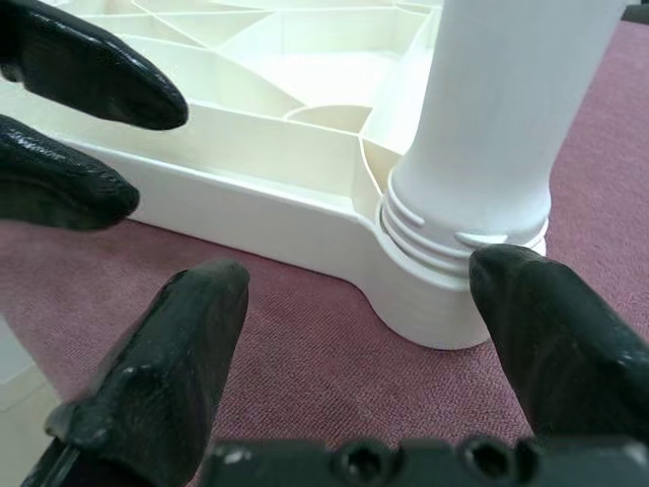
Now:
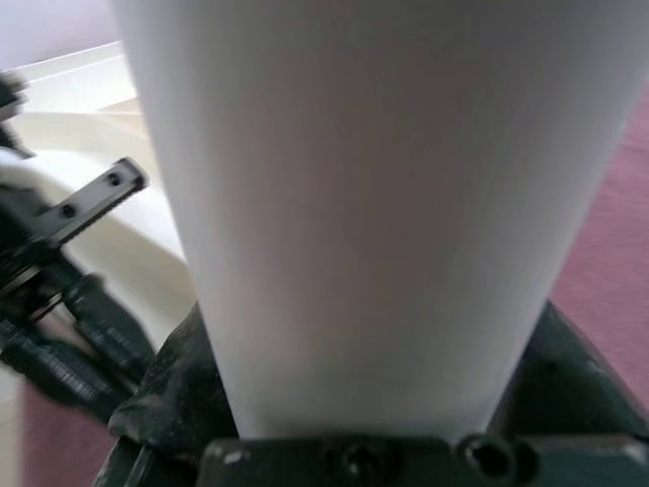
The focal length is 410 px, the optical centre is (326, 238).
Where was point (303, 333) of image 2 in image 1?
out of view
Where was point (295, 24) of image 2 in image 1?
out of view
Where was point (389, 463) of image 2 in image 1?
on the gripper
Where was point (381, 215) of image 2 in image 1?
out of view
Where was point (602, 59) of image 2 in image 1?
out of view
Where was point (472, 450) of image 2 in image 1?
on the gripper
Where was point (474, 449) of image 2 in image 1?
on the gripper
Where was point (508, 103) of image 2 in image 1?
out of view
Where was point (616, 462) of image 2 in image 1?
on the gripper
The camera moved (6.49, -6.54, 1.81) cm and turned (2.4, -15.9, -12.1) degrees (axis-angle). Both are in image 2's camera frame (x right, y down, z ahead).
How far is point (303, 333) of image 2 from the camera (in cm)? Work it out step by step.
In image 1: out of view, so can't triangulate
Depth by eye ≈ 6.0 cm
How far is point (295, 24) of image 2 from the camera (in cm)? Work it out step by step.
In image 1: out of view, so can't triangulate
Depth by eye ≈ 4.0 cm
